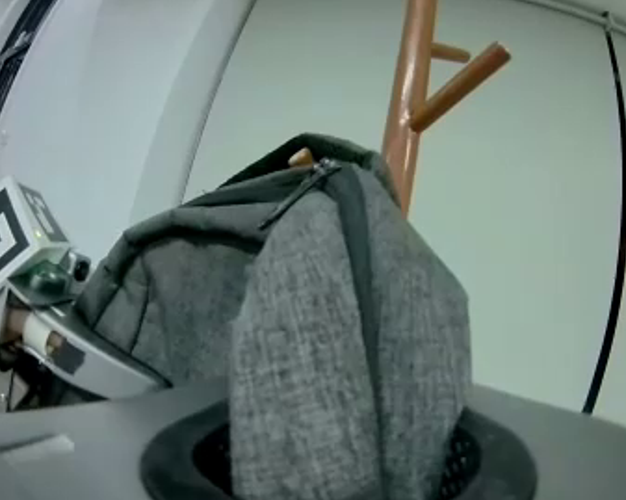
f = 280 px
The spot at 482,246 lies at roughly 799 millimeters from the camera.
Of the spot at 415,8 and the spot at 218,49, the one sitting further away is the spot at 218,49.
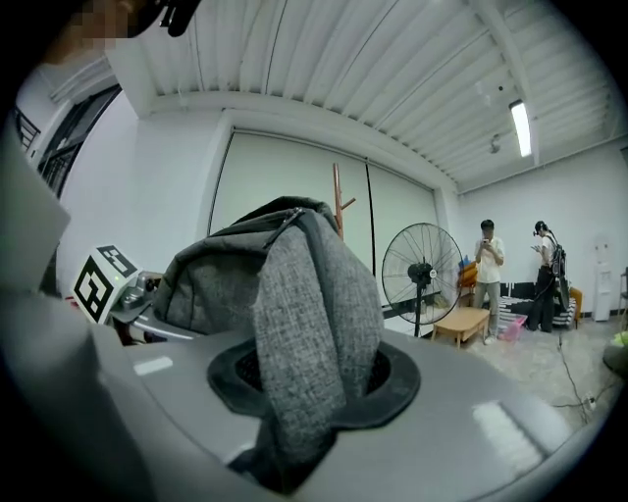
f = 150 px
The spot at 426,173 lies at roughly 1972 millimeters from the camera.
Of the spot at 415,140 and the spot at 215,204, the one sitting further away is the spot at 415,140.
